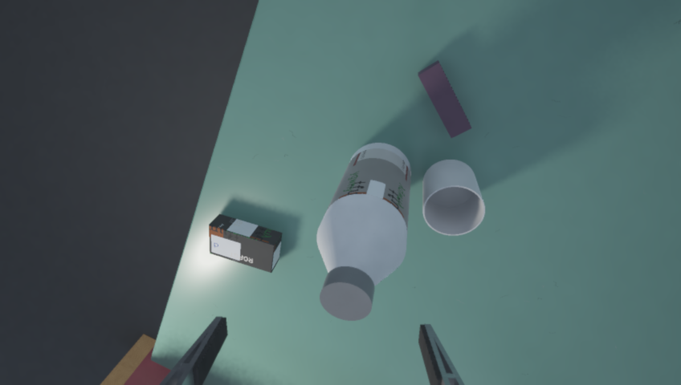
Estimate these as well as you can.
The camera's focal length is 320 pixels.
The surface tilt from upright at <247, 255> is 90 degrees.
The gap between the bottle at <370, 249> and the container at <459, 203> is 0.012m.
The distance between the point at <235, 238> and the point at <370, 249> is 0.232m.
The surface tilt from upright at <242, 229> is 0 degrees.
